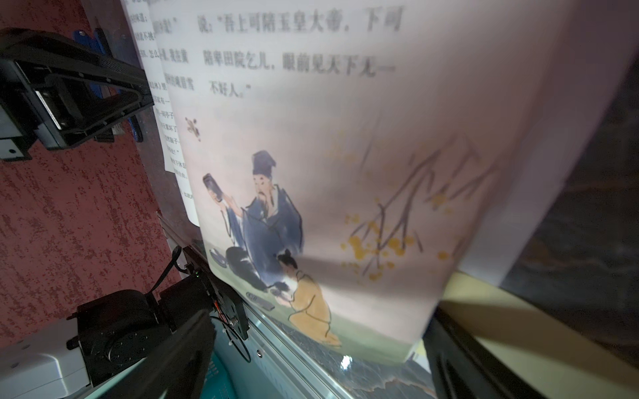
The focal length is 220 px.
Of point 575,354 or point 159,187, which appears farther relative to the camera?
point 159,187

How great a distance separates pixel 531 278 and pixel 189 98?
137 mm

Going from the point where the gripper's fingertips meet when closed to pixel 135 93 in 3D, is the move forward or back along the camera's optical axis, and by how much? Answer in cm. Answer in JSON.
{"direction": "forward", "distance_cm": 10.2}

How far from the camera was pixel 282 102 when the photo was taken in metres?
0.073

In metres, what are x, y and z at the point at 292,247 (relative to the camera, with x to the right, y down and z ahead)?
(-0.011, 0.022, 0.103)

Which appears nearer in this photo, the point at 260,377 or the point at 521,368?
the point at 521,368

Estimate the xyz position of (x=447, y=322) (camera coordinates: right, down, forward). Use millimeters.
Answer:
(50, 44, 85)

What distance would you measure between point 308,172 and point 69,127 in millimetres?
219

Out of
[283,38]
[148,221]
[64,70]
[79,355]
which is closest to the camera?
[283,38]

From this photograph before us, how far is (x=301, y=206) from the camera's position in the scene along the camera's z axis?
0.088m

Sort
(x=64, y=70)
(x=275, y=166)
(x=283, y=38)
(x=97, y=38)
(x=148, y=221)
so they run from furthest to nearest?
(x=148, y=221), (x=97, y=38), (x=64, y=70), (x=275, y=166), (x=283, y=38)

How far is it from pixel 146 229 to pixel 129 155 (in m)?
0.172

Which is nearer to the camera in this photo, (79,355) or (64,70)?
(64,70)

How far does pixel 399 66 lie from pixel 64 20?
67.9 centimetres

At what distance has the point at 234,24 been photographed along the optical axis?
0.071 metres

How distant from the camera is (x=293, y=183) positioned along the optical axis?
0.279 ft

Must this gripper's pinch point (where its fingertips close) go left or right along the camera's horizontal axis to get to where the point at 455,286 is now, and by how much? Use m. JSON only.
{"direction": "right", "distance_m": 0.052}

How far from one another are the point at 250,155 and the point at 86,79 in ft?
0.609

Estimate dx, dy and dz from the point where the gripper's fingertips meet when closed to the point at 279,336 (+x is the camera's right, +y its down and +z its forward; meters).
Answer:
(-0.039, 0.089, 0.144)

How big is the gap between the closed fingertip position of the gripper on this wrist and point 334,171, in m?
0.062

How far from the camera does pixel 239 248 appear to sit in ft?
0.414

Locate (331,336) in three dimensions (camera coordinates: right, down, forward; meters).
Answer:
(0.008, 0.066, 0.113)

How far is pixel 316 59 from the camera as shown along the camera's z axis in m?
0.062

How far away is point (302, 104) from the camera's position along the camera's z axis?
0.069 metres

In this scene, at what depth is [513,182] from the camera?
6.3 cm

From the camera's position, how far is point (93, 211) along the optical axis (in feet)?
1.579
